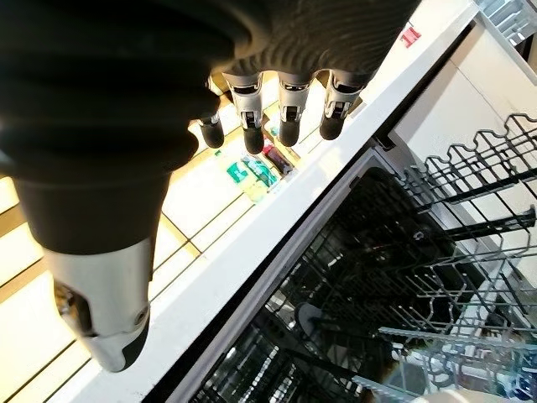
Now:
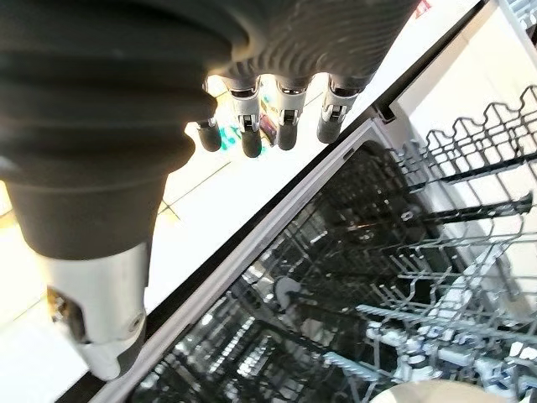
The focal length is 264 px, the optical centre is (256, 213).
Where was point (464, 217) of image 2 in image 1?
[473, 234]
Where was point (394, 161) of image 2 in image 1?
[399, 185]
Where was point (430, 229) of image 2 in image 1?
[443, 247]
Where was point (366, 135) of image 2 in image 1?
[369, 163]
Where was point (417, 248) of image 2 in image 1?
[432, 267]
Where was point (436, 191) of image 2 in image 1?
[443, 211]
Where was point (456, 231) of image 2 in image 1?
[467, 247]
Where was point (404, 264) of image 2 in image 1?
[421, 283]
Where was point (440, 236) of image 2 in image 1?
[453, 253]
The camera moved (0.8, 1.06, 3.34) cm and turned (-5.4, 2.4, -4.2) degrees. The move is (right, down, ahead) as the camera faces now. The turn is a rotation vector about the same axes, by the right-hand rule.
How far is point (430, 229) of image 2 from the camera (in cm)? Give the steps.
In image 1: (443, 247)
Lens distortion: small
With the camera's turn undone = (443, 247) rotated by (5.4, -2.4, 4.2) degrees = (423, 234)
Shift in x = 423 - 430 = -7 px, too small to triangulate
Depth ≈ 49.5 cm
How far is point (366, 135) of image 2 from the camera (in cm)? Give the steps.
In image 1: (369, 163)
Lens distortion: small
With the camera's turn undone = (369, 163) rotated by (5.4, -2.4, 4.2) degrees = (363, 146)
Shift in y = 146 - 135 = 11 px
Pixels from centre = 146 - 213 = -67 px
Depth = (focal length × move down - pixels from centre × move ahead) / shift = (264 × 1.06 - (-67) × 3.34) / 11 = (279.84 - (-223.78)) / 11 = 503.62 / 11 = 45.8 cm
